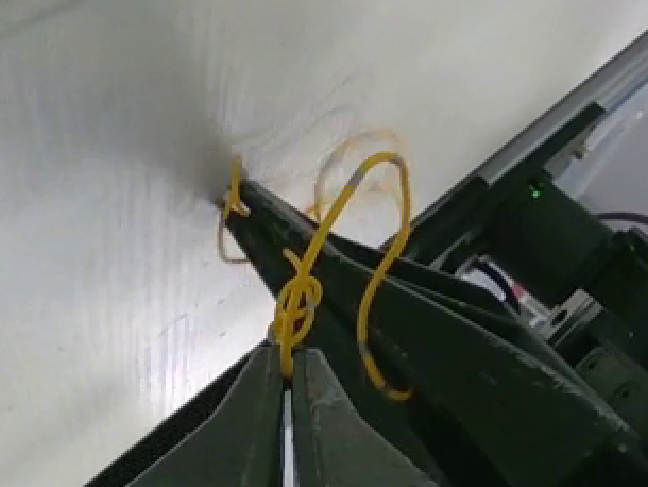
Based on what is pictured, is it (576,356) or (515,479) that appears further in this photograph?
(576,356)

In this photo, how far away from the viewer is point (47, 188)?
0.15 m

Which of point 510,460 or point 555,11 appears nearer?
point 510,460

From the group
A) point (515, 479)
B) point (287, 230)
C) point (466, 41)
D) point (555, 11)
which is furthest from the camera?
point (555, 11)

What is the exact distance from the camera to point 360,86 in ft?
0.78

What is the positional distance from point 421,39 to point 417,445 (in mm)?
126

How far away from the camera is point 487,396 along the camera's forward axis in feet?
0.55

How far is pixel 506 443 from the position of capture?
6.26 inches

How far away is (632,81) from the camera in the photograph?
24.33 inches

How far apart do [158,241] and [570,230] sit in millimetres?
342

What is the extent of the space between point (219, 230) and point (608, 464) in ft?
0.41

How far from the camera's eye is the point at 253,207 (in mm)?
213

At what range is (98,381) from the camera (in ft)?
0.79

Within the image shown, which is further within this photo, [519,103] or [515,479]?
[519,103]

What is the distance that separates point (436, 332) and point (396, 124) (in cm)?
11.9

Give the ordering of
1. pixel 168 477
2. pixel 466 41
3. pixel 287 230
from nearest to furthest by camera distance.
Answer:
pixel 168 477 < pixel 287 230 < pixel 466 41

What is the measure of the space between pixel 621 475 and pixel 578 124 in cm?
42.1

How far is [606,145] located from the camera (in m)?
0.79

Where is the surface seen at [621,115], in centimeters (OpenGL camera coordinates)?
(24.4, 10.4, -69.4)

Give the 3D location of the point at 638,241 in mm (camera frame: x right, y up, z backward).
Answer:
(182, 1, -490)

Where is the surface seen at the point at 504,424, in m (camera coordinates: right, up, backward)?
(0.035, -0.035, -0.161)

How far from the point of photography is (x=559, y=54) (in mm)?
395
